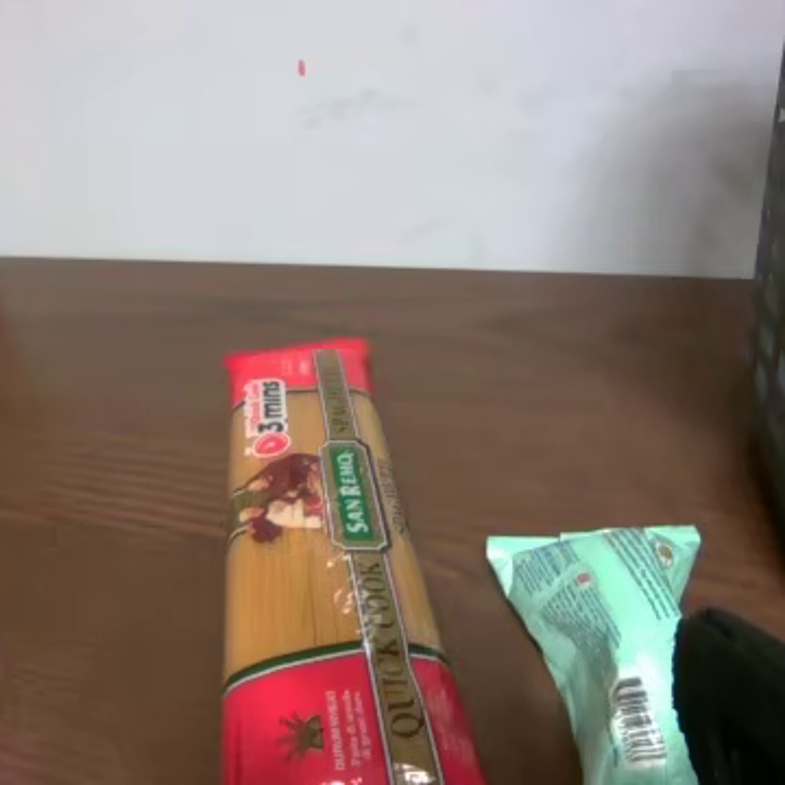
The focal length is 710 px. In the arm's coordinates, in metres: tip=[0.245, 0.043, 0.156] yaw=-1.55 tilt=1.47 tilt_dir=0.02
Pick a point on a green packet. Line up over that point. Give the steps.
Green packet: pixel (592, 581)
Going straight down, the gripper lands: below the image
Offset right in the image ≈ 0.091 m
Offset up in the image ≈ 0.121 m
Image right, in the arm's axes = (cos(yaw), sin(yaw)) = (cos(-1.55), sin(-1.55)) = (0.021, -1.000)
Image up, in the arm's axes = (-sin(yaw), cos(yaw)) = (1.000, 0.021)
Move = offset right · image right + offset up · image up = 0.091 · (0.021, -1.000) + 0.121 · (1.000, 0.021) = (0.123, -0.088) m
New position = tip + move = (0.245, 0.043) + (0.123, -0.088) = (0.368, -0.045) m
Length of the move = √(0.123² + (-0.088)²) = 0.151 m
Already lined up (within 0.02 m)? 0.151 ≥ 0.02, so no
